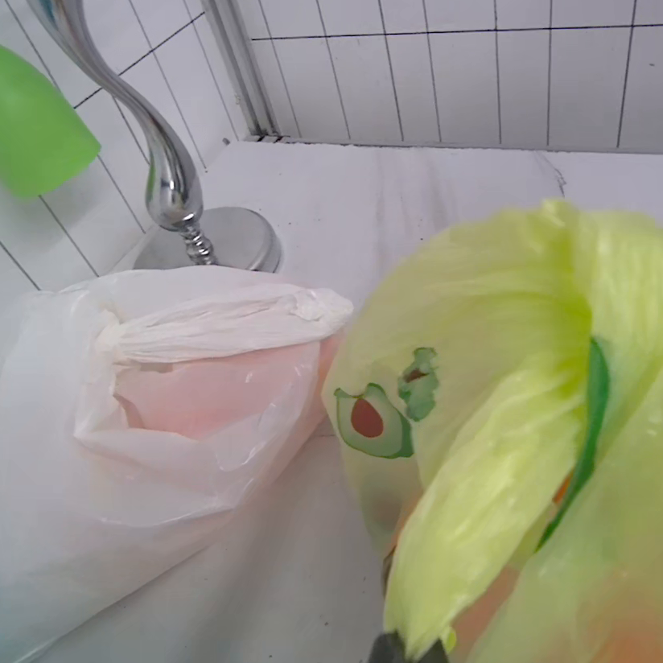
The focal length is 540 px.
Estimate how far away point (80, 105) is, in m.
0.54
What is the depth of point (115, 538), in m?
0.28
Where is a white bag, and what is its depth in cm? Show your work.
Pixel: (117, 448)
Edge pixels: (34, 293), (203, 545)
Span in pixels = √((203 - 34)² + (545 - 293)²) = 303 px
Actual span ≈ 17.5 cm
Depth = focal length · actual span / span in pixels = 540 · 17.5 / 303 = 31.2 cm
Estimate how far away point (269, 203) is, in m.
0.60
